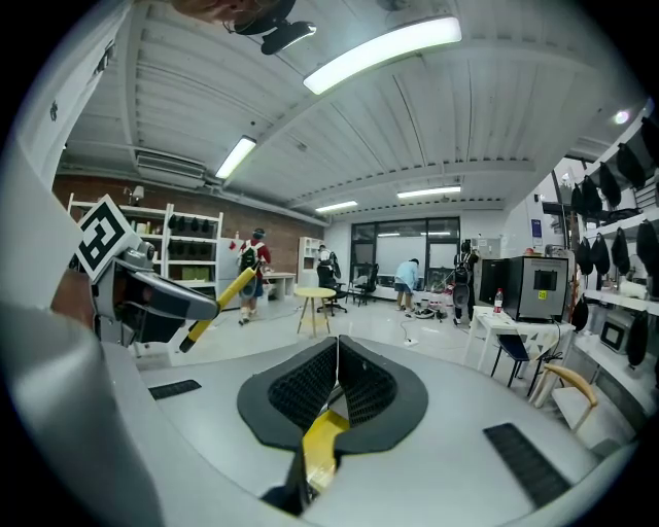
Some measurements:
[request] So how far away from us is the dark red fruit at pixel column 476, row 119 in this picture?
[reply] Not in frame
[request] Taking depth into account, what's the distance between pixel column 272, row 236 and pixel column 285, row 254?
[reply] 0.70 m
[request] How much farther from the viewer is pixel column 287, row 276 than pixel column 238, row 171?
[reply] 1.91 m
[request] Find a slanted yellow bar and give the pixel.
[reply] column 237, row 285
